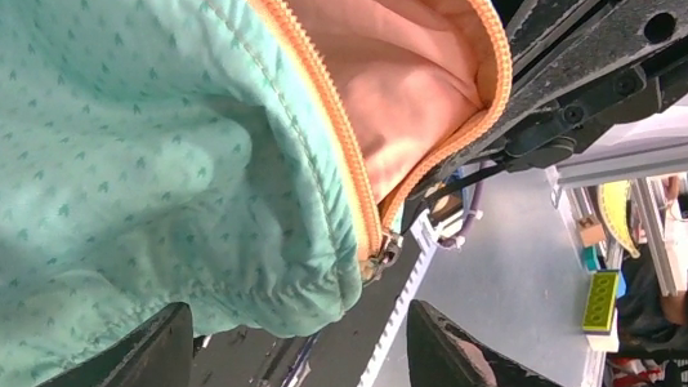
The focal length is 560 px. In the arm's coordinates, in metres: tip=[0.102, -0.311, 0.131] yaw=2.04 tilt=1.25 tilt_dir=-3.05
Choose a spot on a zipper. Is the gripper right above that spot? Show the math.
Zipper: pixel (378, 240)
Going straight down, the gripper lands at: (298, 315)
Gap right in the picture ≈ 0.006 m
Gap up in the picture ≈ 0.018 m
Picture right, in the arm's axes = (cos(yaw), sin(yaw)) = (cos(2.04), sin(2.04)) = (-0.452, 0.892)
Picture up, in the arm's axes = (-sin(yaw), cos(yaw)) = (-0.892, -0.452)
Move = gap right · picture right + gap up · picture up = 0.006 · (-0.452, 0.892) + 0.018 · (-0.892, -0.452) = (-0.019, -0.003) m
Goal = tip + move = (0.102, -0.311) + (-0.019, -0.003) = (0.083, -0.314) m
Length of the move = √((-0.019)² + (-0.003)²) = 0.019 m
Lined up (within 0.02 m)? 0.019 < 0.02, so yes
